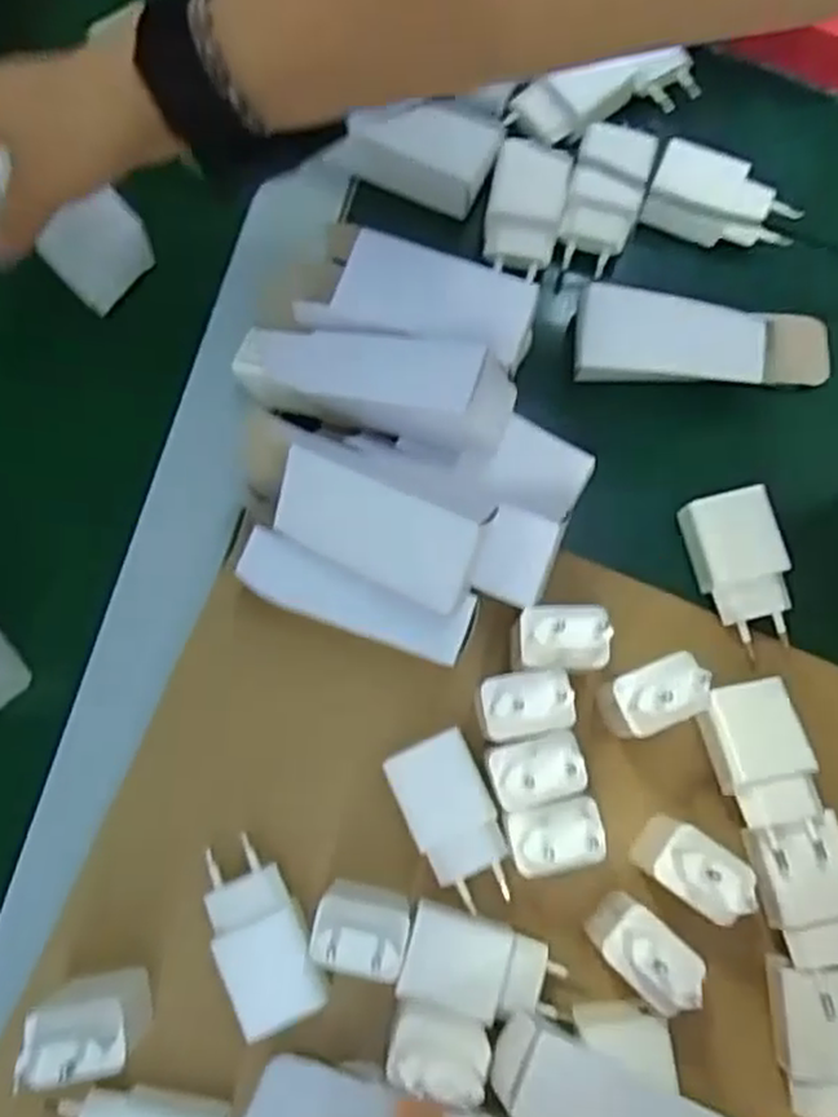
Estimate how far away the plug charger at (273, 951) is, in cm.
38.1
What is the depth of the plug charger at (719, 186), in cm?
46.0
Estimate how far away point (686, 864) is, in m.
0.359
